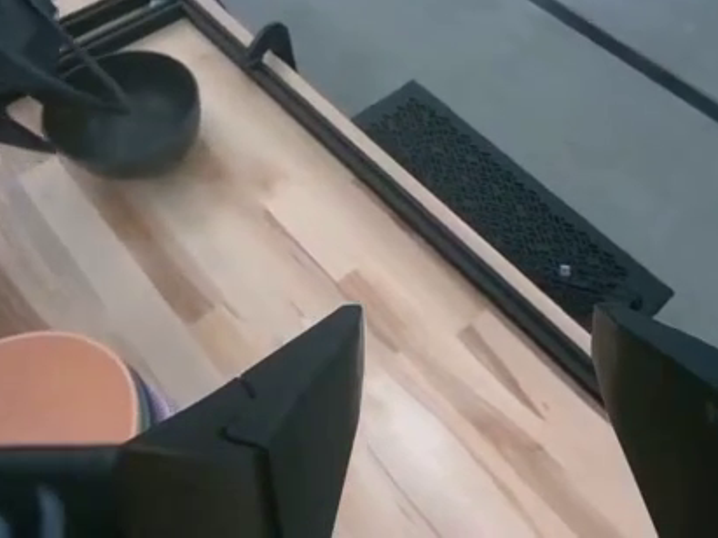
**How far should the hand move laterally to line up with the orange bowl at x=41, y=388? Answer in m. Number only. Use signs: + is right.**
-0.260

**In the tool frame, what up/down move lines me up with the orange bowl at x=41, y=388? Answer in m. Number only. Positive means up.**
-0.171

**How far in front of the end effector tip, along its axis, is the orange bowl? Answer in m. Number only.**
0.208

